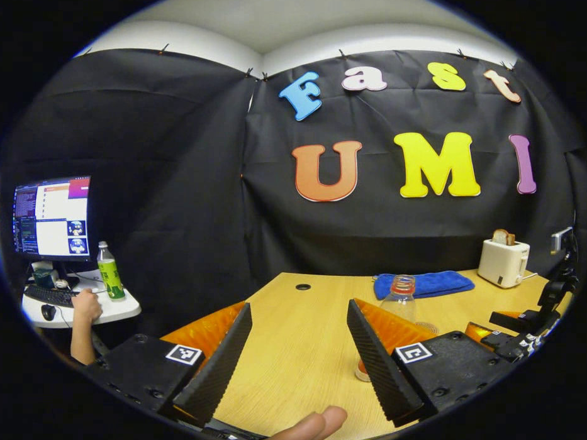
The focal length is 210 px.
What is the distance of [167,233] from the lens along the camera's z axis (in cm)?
61.2

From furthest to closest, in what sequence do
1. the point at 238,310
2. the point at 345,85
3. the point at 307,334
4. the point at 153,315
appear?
1. the point at 345,85
2. the point at 153,315
3. the point at 307,334
4. the point at 238,310

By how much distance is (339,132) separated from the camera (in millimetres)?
763

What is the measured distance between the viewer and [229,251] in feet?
2.618

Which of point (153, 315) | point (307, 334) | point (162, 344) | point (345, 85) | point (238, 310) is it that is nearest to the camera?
point (162, 344)

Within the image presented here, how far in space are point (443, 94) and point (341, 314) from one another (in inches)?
42.27

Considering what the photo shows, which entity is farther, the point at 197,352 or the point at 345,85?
the point at 345,85

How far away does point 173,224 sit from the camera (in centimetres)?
63.3

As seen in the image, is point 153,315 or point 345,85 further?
point 345,85

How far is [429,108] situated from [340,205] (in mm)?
645

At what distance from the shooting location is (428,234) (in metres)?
0.600

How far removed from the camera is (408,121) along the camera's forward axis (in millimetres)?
619

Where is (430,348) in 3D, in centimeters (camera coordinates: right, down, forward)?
(6.3, 6.9, 5.7)

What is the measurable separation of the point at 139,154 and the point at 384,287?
0.970 metres

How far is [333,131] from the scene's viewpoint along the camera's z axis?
2.538 ft

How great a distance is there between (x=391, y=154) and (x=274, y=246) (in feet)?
2.164

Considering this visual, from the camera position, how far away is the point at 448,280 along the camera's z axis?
474mm

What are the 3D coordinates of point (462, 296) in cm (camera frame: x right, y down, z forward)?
(50.0, 26.2, 39.1)

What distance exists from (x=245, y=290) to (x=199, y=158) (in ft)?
2.211

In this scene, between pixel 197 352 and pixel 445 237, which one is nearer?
pixel 197 352

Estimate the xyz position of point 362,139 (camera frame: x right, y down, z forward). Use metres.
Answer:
(0.276, -0.373, 0.719)

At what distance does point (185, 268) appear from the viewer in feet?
2.134

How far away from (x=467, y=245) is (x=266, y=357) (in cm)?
77.4
